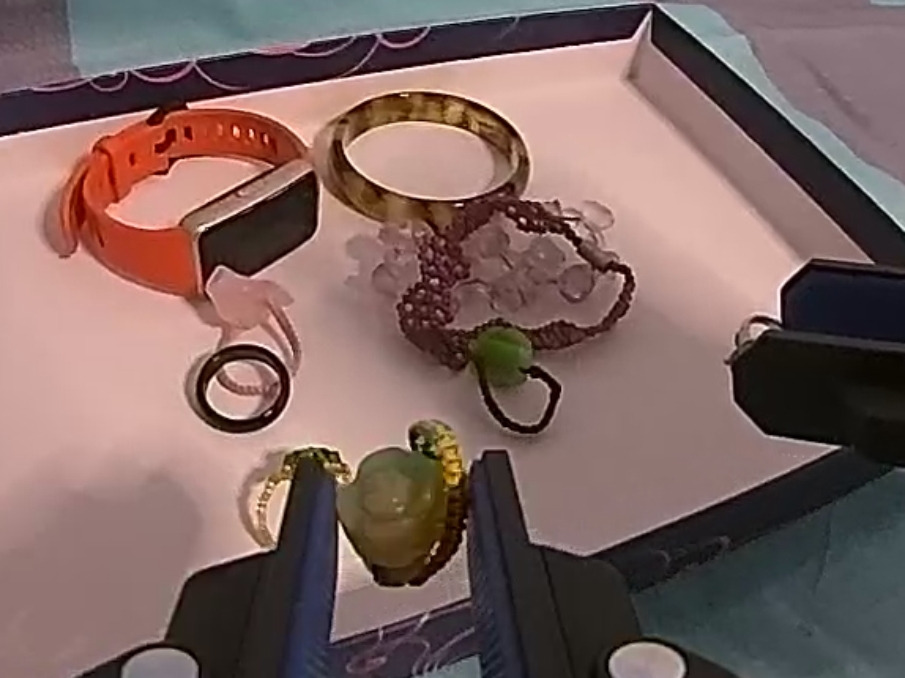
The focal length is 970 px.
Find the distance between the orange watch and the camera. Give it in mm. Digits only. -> 252
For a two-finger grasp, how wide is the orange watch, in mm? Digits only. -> 70
